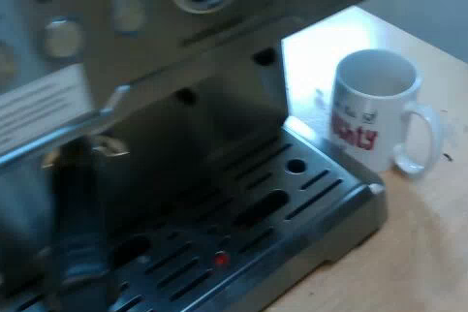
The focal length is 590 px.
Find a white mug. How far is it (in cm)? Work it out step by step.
Pixel: (376, 80)
Edges: (381, 170), (394, 53)
Apparent size = sqrt((394 - 381)^2 + (170 - 53)^2) = 118 px
Actual size ≈ 11.3 cm
Depth = focal length * actual size / apparent size = 590 * 11.3 / 118 = 56.5 cm
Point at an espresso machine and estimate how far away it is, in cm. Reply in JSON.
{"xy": [159, 186], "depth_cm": 47.4}
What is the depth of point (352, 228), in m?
0.49
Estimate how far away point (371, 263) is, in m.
0.51
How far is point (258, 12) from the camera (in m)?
0.30
